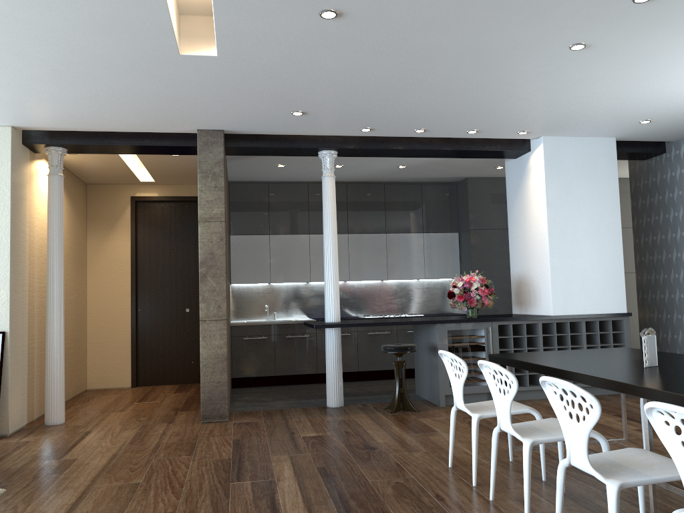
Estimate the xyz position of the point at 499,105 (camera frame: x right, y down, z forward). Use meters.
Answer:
(1.50, -1.44, 5.65)

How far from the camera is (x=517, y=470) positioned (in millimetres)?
4027

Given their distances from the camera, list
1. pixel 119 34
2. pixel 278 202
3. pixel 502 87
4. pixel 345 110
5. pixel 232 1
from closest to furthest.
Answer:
1. pixel 232 1
2. pixel 119 34
3. pixel 502 87
4. pixel 345 110
5. pixel 278 202

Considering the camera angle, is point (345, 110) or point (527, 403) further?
point (527, 403)

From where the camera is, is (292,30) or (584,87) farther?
(584,87)

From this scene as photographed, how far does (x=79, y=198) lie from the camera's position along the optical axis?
8326 millimetres

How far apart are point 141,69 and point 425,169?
475 centimetres

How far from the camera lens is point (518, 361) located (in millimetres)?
4176

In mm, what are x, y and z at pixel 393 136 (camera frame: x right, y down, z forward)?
(595, -1378, 6809)

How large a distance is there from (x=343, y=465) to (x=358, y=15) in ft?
10.1

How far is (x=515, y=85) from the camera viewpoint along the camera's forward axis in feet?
16.8

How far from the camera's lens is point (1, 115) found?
5.50 m

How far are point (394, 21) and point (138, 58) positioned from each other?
189cm

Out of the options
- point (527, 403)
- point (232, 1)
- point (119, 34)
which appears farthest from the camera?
point (527, 403)

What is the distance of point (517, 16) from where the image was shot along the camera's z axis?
385cm

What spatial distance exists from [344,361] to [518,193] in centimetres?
334

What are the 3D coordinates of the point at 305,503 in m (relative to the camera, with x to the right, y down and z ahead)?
(-0.22, 1.46, 3.51)

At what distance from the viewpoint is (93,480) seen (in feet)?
13.4

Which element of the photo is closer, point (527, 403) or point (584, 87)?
point (584, 87)

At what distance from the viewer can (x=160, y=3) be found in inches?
140

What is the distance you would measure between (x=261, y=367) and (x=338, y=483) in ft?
15.0

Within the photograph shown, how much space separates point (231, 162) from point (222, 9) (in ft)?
13.4

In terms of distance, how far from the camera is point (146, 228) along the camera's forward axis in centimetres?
889
